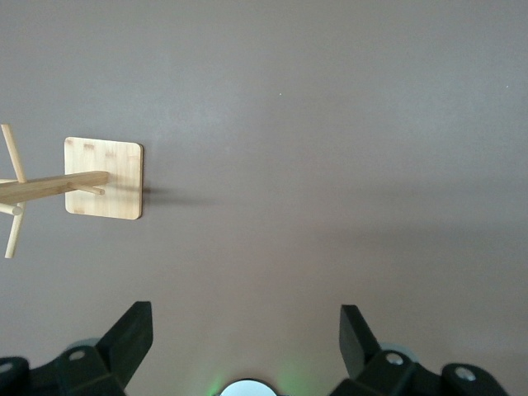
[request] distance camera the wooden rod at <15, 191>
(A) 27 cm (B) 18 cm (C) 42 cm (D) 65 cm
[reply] C
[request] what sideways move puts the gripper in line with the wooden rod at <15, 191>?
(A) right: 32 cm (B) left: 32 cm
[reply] B
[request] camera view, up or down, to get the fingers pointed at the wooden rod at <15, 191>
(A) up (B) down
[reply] A
